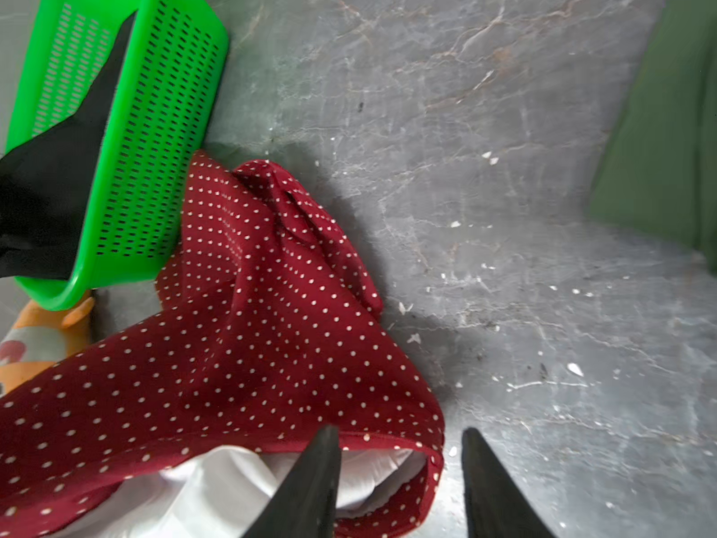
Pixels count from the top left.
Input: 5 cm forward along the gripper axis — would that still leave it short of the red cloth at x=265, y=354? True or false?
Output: True.
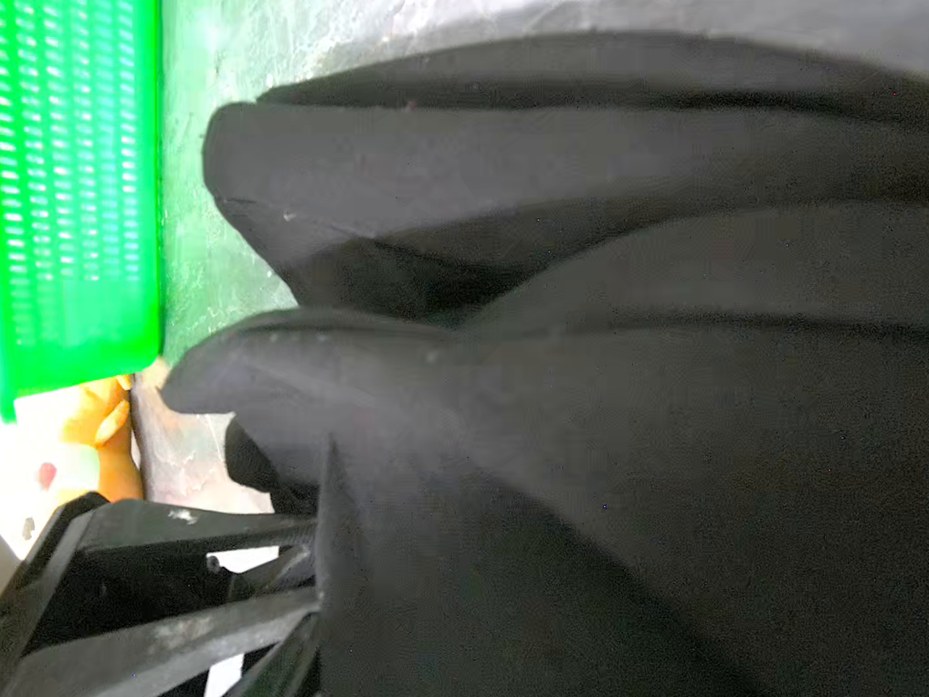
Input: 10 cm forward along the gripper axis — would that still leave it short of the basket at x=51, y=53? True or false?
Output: True.
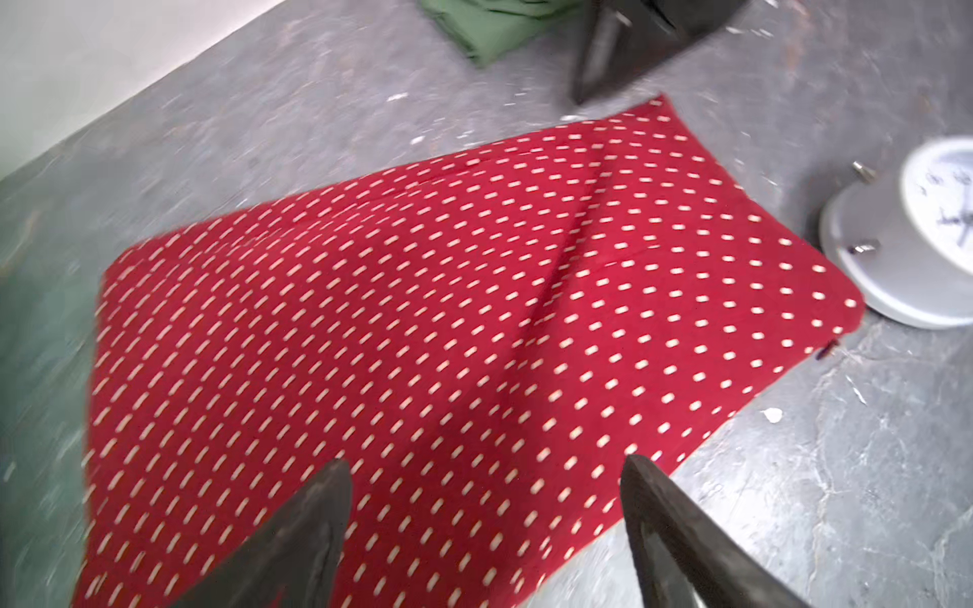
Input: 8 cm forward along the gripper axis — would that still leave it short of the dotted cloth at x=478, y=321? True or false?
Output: True.
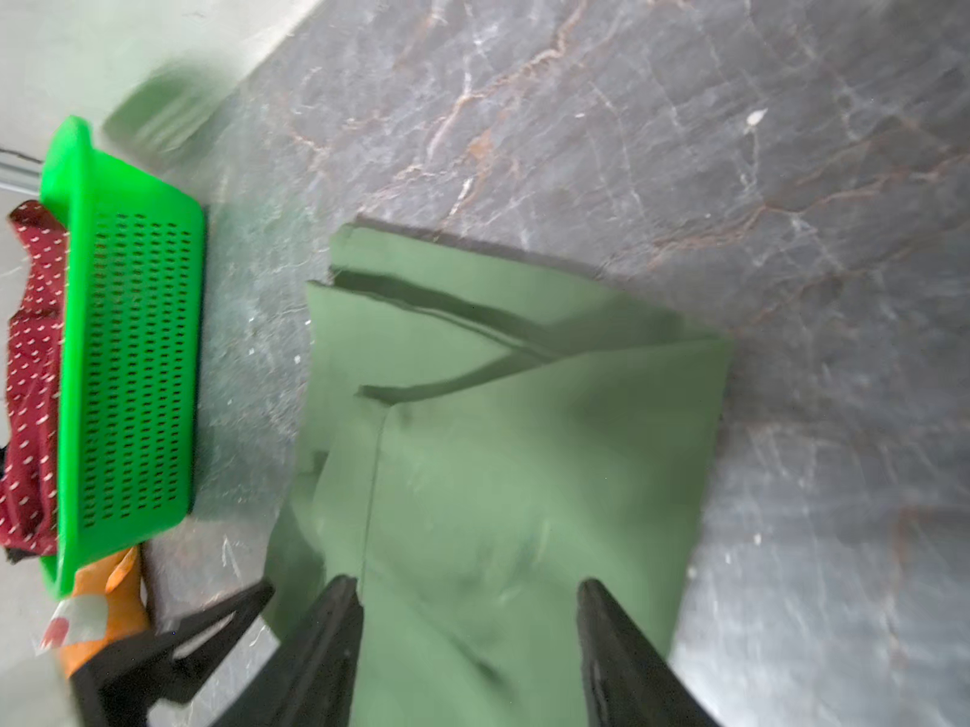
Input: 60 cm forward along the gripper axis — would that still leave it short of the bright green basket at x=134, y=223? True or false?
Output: False.
